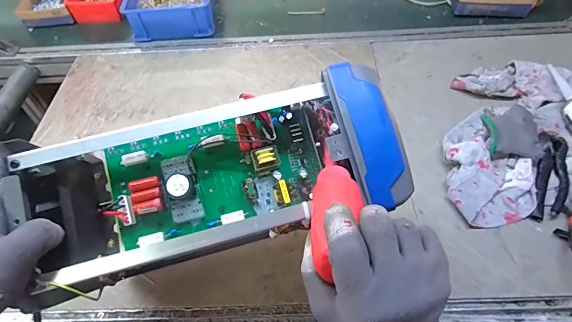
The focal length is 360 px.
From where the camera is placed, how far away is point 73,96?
81.1cm

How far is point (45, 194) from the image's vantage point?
0.358m

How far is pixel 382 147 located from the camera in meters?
0.340

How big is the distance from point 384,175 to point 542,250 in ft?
1.227

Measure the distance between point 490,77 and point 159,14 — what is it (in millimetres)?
753

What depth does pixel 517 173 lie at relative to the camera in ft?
1.942

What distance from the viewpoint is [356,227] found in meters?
0.236

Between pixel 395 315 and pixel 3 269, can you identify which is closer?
pixel 395 315

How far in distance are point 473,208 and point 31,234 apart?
56.4cm

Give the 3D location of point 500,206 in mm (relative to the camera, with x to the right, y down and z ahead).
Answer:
(339, 72, 575)

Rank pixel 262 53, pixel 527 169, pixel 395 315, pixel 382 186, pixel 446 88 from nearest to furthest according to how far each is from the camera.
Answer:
1. pixel 395 315
2. pixel 382 186
3. pixel 527 169
4. pixel 446 88
5. pixel 262 53

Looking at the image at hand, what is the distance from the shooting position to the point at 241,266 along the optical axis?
0.541 metres

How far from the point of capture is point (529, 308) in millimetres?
496

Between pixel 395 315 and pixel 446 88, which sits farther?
pixel 446 88

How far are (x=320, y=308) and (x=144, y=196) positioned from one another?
0.197m

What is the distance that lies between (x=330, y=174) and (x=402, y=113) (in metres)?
0.469

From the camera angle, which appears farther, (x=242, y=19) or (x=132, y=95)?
(x=242, y=19)

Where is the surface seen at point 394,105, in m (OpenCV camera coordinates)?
(0.221, -0.114, 0.747)

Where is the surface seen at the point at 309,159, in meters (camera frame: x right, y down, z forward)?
(0.026, -0.002, 0.392)

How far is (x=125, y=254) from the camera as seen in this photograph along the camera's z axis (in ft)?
1.052

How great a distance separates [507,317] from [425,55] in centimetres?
58.0

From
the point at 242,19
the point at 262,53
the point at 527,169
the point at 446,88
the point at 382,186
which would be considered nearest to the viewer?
the point at 382,186

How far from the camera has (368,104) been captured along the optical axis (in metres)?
0.347
